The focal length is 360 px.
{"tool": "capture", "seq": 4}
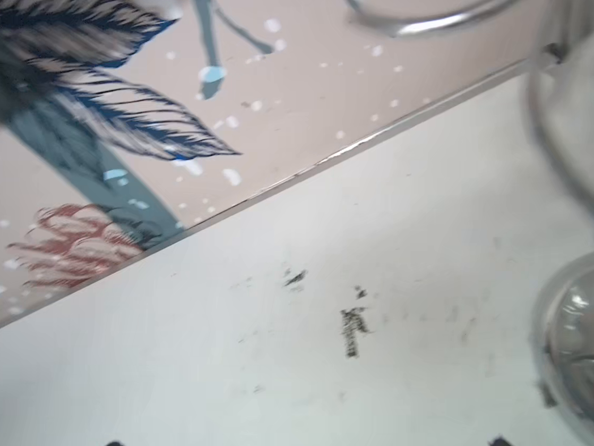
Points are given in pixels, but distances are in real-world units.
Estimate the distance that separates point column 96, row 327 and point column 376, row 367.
16 in.
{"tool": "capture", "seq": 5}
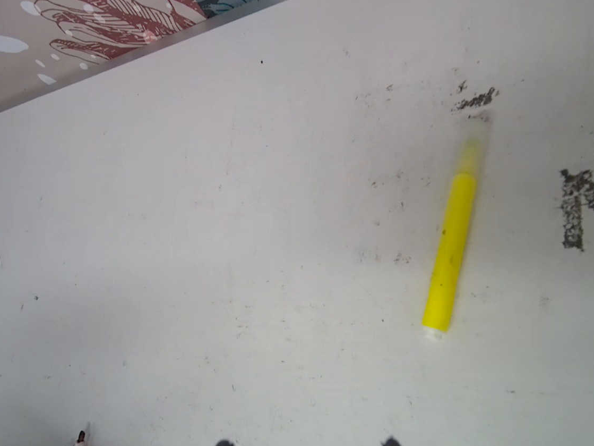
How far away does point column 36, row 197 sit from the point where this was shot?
18 in.
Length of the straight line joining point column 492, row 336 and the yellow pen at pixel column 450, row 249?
2 in.
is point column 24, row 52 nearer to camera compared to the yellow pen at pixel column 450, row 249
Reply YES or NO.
NO.
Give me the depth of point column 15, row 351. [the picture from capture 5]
15 in.
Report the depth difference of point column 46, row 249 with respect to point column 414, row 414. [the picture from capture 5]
8 in.
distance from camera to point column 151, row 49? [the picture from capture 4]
16 in.
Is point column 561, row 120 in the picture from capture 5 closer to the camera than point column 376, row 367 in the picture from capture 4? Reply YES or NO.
YES.
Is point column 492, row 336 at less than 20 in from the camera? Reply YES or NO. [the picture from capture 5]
YES.
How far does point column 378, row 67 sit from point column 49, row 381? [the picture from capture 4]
23 in.
